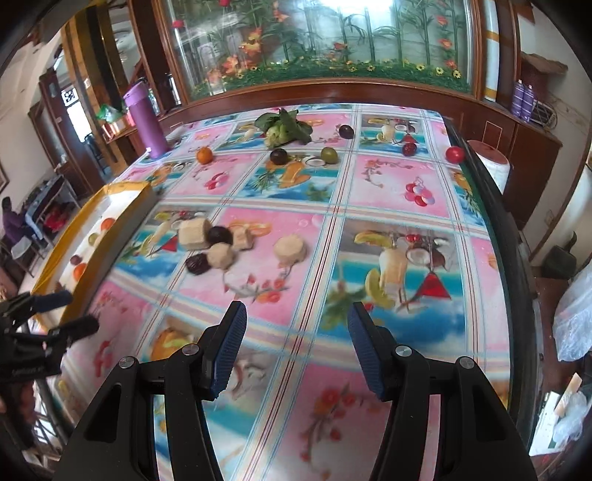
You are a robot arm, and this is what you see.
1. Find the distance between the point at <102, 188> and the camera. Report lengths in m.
Around 0.338 meters.
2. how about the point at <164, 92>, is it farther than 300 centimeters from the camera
no
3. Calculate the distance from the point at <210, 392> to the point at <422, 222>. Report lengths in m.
roughly 0.237 meters
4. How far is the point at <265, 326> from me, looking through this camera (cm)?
About 17.1 centimeters from the camera.
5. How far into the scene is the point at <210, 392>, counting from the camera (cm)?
The depth is 6.1 centimeters.
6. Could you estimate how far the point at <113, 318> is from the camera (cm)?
Somewhere near 19.1 centimeters.
